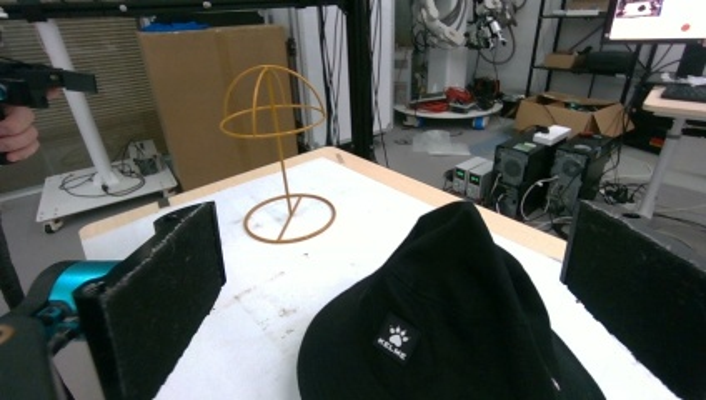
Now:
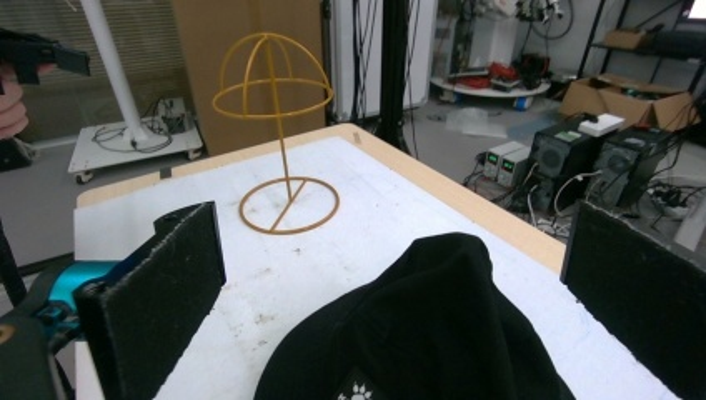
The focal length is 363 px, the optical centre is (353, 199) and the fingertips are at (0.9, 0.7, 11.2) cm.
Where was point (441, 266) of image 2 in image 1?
[450, 222]
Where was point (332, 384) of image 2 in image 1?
[370, 332]
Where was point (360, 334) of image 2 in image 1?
[391, 284]
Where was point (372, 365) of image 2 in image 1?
[403, 308]
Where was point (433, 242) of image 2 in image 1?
[436, 212]
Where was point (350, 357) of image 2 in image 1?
[384, 305]
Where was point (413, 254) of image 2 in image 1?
[420, 227]
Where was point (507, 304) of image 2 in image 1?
[501, 250]
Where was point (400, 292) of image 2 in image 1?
[419, 247]
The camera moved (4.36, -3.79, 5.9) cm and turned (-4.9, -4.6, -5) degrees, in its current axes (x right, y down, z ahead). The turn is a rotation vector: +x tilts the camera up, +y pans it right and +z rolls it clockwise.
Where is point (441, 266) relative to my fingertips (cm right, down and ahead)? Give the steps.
Match in image 1: (450, 222)
Lens distortion: small
With the camera's turn undone = (450, 222) rotated by (4.9, 4.6, 5) degrees = (481, 201)
Disparity in y = 201 - 266 = -65 px
Pixels from centre = 201 - 199 = 2 px
Depth = (focal length * move down - pixels from centre * move ahead) / disparity = (363 * (-3.79) - 2 * 5.9) / (-65) = (-1375.77 - 11.8) / (-65) = -1387.57 / (-65) = 21.3 cm
Right of the camera = (x - centre x) * depth / focal length = (441 - 353) * 21.3 / 363 = 5.2 cm
Down from the camera = (y - centre y) * depth / focal length = (266 - 199) * 21.3 / 363 = 3.9 cm
From the fingertips = (right, down, depth) - fingertips = (5.2, 3.9, 21.3) - (0.9, 0.7, 11.2) = (4.3, 3.2, 10.1) cm
Between the fingers? no
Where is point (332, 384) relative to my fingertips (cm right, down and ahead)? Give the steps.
Match in image 1: (370, 332)
Lens distortion: small
With the camera's turn undone = (370, 332) rotated by (4.9, 4.6, 5) degrees = (388, 301)
Disparity in y = 301 - 384 = -83 px
Pixels from centre = 301 - 199 = 102 px
Depth = (focal length * move down - pixels from centre * move ahead) / disparity = (363 * (-3.79) - 102 * 5.9) / (-83) = (-1375.77 - 601.8) / (-83) = -1977.57 / (-83) = 23.8 cm
Right of the camera = (x - centre x) * depth / focal length = (332 - 353) * 23.8 / 363 = -1.4 cm
Down from the camera = (y - centre y) * depth / focal length = (384 - 199) * 23.8 / 363 = 12.1 cm
From the fingertips = (right, down, depth) - fingertips = (-1.4, 12.1, 23.8) - (0.9, 0.7, 11.2) = (-2.3, 11.4, 12.6) cm
Between the fingers? no
